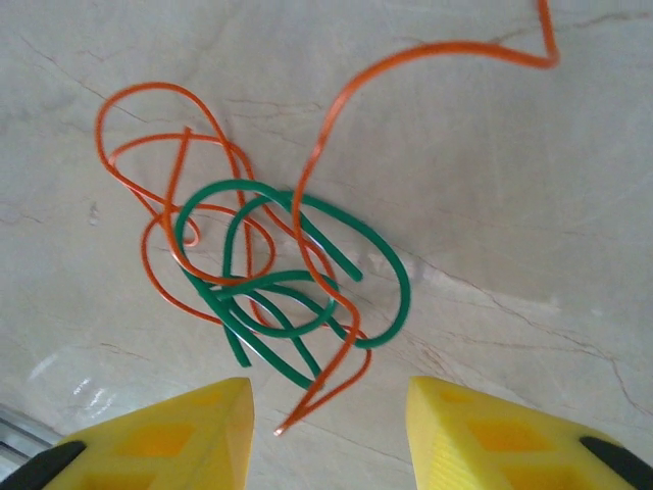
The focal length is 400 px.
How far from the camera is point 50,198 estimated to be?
0.571 ft

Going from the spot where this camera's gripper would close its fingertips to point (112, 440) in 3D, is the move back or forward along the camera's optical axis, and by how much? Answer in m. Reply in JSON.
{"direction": "back", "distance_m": 0.028}

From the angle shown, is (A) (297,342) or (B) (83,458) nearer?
(B) (83,458)

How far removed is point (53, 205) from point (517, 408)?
191 millimetres

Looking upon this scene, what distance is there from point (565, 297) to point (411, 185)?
2.01 inches

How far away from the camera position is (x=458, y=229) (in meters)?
0.11

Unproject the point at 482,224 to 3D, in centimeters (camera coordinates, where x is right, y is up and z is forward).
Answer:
(4.4, 0.6, 10.8)

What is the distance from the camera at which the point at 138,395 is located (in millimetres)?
204

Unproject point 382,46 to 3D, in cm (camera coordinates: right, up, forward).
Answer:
(1.5, 5.1, 10.2)

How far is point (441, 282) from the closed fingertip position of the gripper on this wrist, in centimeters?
4.9

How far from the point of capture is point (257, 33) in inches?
4.45

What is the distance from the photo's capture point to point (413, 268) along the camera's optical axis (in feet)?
0.40

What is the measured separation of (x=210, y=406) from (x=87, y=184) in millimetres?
126

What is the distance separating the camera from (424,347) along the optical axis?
129 mm

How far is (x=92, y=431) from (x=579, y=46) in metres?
0.12

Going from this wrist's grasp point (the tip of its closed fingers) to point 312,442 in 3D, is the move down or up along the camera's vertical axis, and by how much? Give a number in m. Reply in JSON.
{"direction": "down", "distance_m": 0.047}

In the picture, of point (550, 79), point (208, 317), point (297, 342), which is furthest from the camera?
point (208, 317)

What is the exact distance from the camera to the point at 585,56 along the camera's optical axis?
87mm

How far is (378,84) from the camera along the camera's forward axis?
0.10 metres

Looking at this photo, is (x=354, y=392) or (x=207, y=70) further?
(x=354, y=392)

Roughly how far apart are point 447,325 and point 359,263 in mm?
33

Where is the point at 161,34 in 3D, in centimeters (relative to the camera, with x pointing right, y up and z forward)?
(-5.0, 6.6, 12.4)

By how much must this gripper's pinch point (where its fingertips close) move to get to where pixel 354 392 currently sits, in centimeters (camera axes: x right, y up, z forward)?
(1.1, -1.9, 5.5)

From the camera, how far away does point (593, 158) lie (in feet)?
0.31

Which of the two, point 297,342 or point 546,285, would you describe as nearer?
point 546,285

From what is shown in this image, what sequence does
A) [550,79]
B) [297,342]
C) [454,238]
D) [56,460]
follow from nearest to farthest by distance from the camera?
[56,460]
[550,79]
[454,238]
[297,342]

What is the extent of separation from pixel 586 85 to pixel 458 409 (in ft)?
0.25
